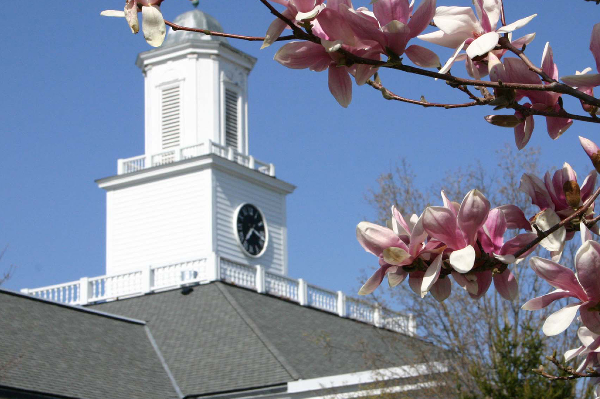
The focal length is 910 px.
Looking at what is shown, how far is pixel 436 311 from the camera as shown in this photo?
17189 mm

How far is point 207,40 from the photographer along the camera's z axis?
94.5ft

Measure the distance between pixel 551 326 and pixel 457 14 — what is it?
0.71 m

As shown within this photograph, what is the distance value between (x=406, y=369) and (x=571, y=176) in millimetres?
14882

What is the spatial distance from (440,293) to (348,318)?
25592mm

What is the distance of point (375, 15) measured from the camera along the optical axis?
1.99 meters

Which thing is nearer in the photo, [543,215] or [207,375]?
[543,215]

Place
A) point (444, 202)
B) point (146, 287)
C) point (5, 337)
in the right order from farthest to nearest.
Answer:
point (146, 287)
point (5, 337)
point (444, 202)

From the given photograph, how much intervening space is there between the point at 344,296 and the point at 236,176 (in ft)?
16.4

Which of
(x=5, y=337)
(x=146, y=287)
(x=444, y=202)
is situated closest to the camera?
(x=444, y=202)

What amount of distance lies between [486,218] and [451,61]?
40cm

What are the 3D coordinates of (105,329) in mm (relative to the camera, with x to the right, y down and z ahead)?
(-4656, 3108, 21868)

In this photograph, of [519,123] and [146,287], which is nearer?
[519,123]

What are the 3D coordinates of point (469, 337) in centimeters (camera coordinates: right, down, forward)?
(308, 252, 1647)

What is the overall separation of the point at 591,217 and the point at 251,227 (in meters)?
26.4

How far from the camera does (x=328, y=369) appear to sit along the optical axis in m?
20.8

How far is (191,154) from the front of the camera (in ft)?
92.7

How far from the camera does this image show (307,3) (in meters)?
1.89

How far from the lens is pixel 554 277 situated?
2015 mm

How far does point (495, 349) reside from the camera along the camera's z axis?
13732mm

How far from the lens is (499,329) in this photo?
1196cm

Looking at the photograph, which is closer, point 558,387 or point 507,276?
point 507,276

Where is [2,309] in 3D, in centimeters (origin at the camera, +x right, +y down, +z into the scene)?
(-646, 240, 1990)
